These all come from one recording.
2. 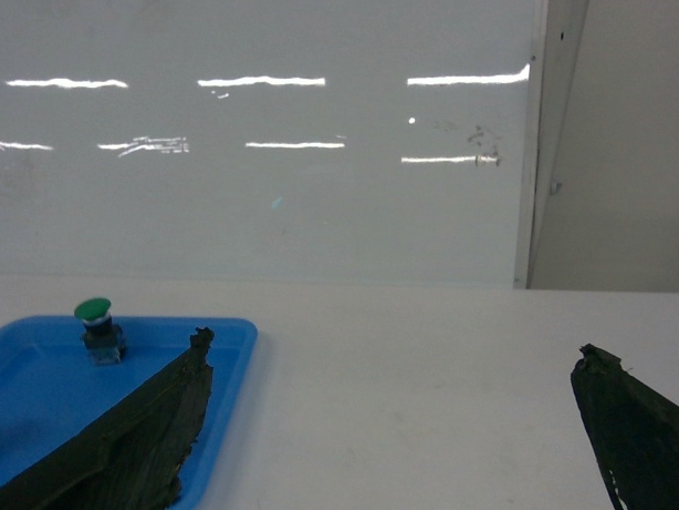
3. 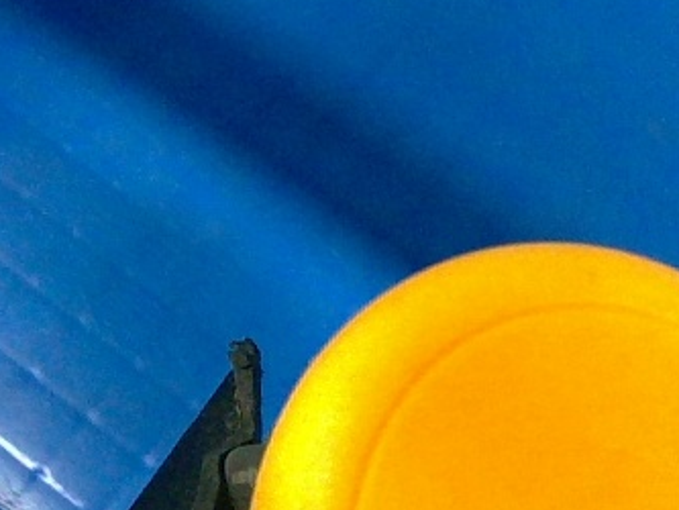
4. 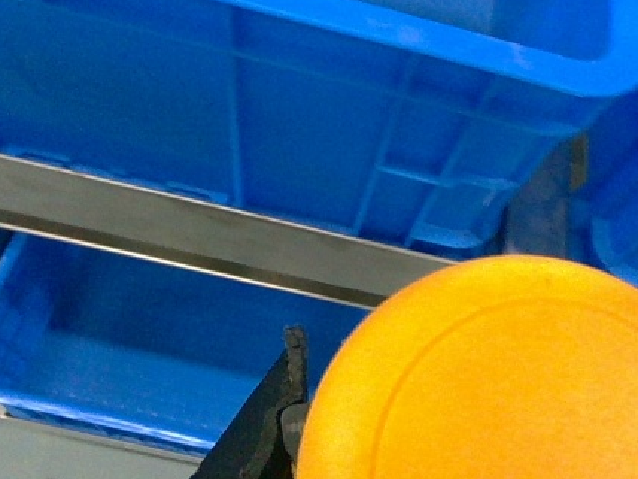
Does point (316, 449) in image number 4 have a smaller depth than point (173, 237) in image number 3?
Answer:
Yes
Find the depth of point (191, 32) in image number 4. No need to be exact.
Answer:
204 millimetres
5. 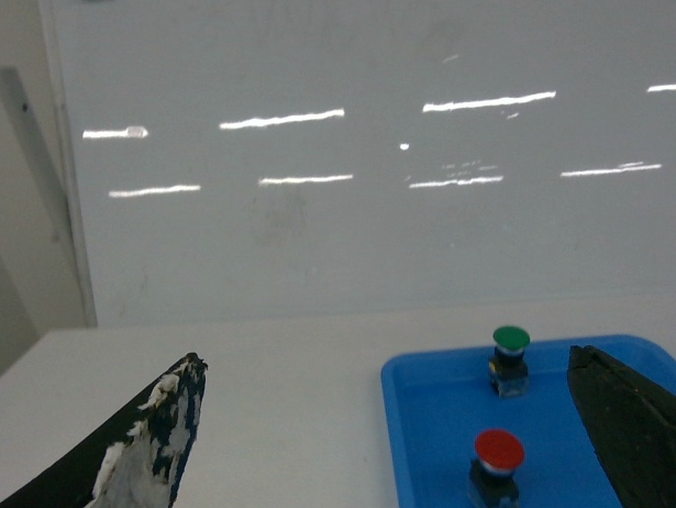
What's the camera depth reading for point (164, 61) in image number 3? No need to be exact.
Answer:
292 millimetres
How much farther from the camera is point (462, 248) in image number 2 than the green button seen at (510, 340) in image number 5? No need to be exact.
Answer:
199 millimetres
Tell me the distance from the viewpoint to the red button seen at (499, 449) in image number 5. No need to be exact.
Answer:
339 millimetres
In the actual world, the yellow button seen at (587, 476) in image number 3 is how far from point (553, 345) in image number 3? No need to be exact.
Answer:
10 millimetres
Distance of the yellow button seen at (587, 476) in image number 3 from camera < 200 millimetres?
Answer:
Yes
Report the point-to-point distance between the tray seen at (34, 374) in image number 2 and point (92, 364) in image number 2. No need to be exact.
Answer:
63 millimetres
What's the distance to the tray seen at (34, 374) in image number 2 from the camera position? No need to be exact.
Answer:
514 millimetres
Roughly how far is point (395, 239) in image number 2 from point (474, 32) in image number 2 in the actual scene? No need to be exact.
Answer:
299 millimetres
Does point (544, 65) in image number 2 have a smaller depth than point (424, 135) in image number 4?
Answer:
No
